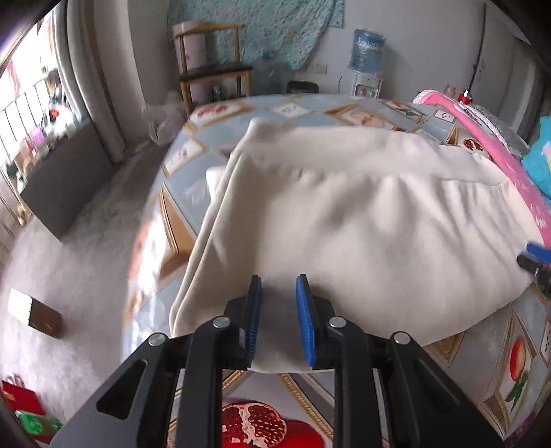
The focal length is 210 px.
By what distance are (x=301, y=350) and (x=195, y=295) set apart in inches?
2.51

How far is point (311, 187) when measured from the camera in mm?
175

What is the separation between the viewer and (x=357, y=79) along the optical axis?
1.214m

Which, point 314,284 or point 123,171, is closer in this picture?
point 314,284

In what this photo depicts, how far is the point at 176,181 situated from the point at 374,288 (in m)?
0.226

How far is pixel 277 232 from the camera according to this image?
14.8 centimetres

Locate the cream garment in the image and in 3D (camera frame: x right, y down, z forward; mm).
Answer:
(344, 214), at (52, -14, 156)

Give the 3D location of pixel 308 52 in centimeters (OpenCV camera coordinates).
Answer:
(24.8, -138.5, 118.7)

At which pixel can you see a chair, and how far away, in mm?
[214, 72], 843 mm

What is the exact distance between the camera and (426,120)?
37.6cm

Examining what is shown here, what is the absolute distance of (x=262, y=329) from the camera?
0.104 metres

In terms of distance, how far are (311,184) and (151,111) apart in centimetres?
129.9

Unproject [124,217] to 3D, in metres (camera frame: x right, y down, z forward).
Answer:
(-0.686, -0.066, 0.780)

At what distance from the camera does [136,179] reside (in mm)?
931

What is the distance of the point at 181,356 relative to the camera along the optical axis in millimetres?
63

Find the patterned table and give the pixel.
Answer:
(509,351)

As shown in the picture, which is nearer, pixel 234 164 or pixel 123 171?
pixel 234 164

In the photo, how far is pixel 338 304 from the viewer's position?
11.5 cm

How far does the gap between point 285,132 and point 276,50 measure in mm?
1601

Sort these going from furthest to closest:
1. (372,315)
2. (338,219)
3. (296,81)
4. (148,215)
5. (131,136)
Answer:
(296,81)
(131,136)
(148,215)
(338,219)
(372,315)

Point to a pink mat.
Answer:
(509,165)
